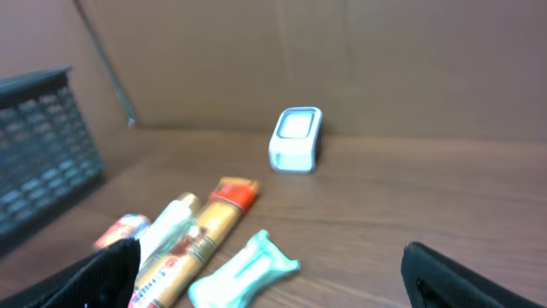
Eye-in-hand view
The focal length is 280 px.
The gripper must shift which way to line up with the teal packet at (x=259, y=265), left or right?

left

Tell me whether the teal packet at (x=259, y=265) is above or below the gripper axis in the wrist view, and how far. Report lengths in centimeters.

19.8 centimetres down

depth of the teal packet at (x=259, y=265)
Report lengths in centimeters.

34.2 centimetres

